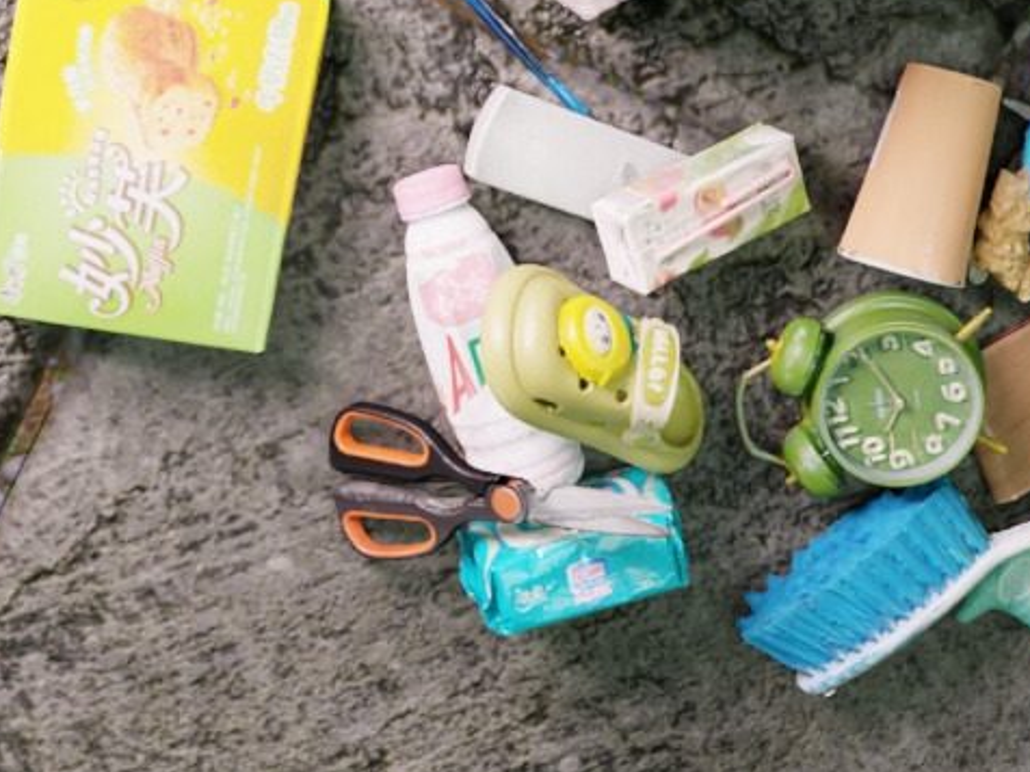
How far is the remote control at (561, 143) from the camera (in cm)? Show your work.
Edges: (489, 94), (679, 163)
True span across the line of sight ≈ 11.7 cm
Span in pixels = √((679 − 489)² + (163 − 94)²) = 202 px
Focal length ≈ 1990 px
Depth = focal length × true span ÷ span in pixels = 1990 × 11.7 ÷ 202 = 115.3 cm
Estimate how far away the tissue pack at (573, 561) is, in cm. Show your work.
Edges: (460, 580), (680, 519)
True span across the line of sight ≈ 13.4 cm
Span in pixels = √((680 − 460)² + (580 − 519)²) = 228 px
Depth = focal length × true span ÷ span in pixels = 1990 × 13.4 ÷ 228 = 117.0 cm
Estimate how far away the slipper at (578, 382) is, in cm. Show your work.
Edges: (482, 320), (704, 421)
True span across the line of sight ≈ 13.8 cm
Span in pixels = √((704 − 482)² + (421 − 320)²) = 244 px
Depth = focal length × true span ÷ span in pixels = 1990 × 13.8 ÷ 244 = 112.5 cm
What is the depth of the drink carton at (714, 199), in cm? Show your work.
Edges: (604, 254), (799, 162)
True span across the line of sight ≈ 12.5 cm
Span in pixels = √((799 − 604)² + (254 − 162)²) = 216 px
Depth = focal length × true span ÷ span in pixels = 1990 × 12.5 ÷ 216 = 115.2 cm
